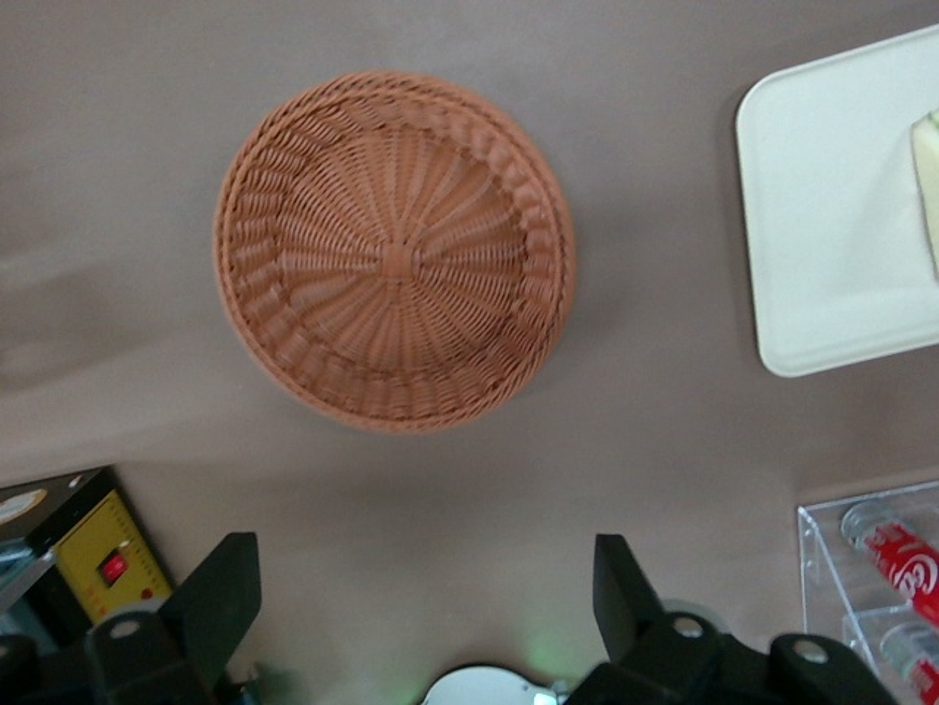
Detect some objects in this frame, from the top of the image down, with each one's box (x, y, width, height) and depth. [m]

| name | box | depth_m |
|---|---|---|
| white rectangular tray | [737, 25, 202, 351] | 0.505 |
| brown wicker basket | [214, 72, 361, 360] | 0.493 |
| yellow and black device | [0, 467, 172, 184] | 0.527 |
| clear plastic container | [798, 482, 141, 223] | 0.563 |
| red soda bottle | [841, 501, 98, 125] | 0.560 |

